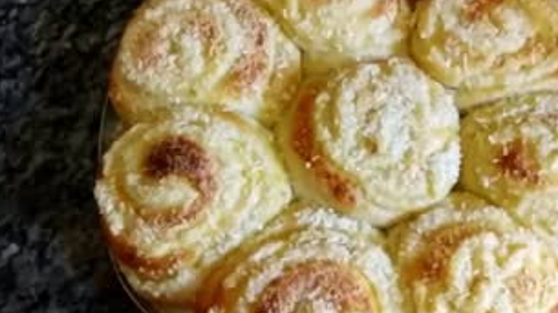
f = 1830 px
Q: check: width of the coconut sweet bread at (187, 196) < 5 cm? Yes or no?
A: no
